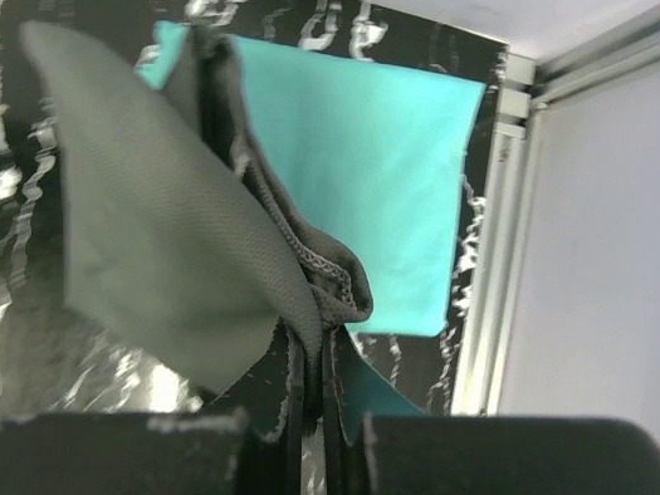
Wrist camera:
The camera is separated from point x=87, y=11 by three hundred thirty-five millimetres.
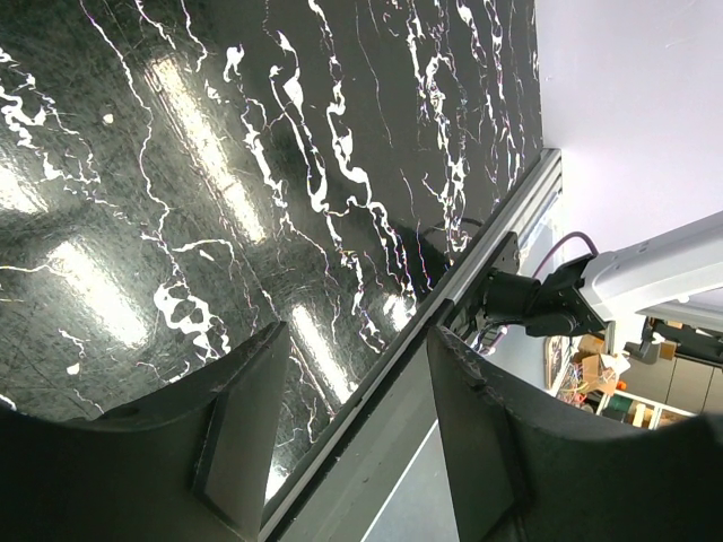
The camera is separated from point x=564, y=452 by fifty-two millimetres.
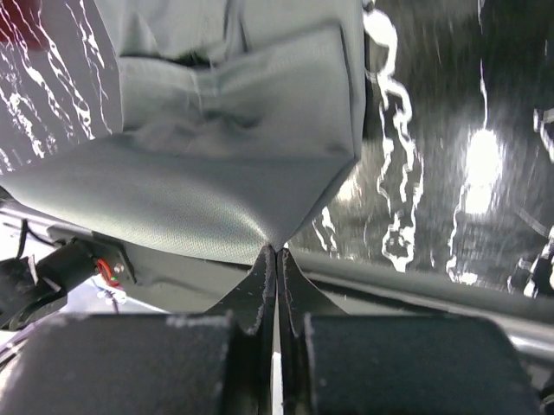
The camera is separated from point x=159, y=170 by two hundred seventeen millimetres.
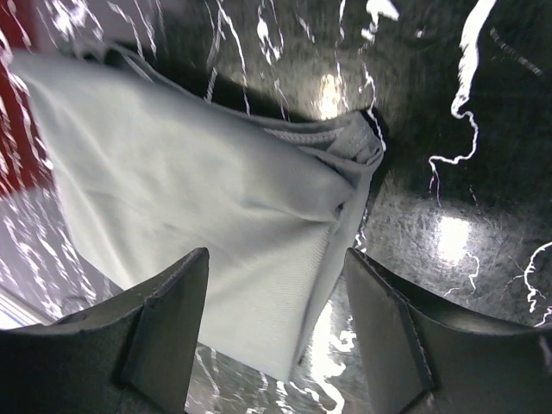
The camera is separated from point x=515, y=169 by one hundred thirty-five millimetres.
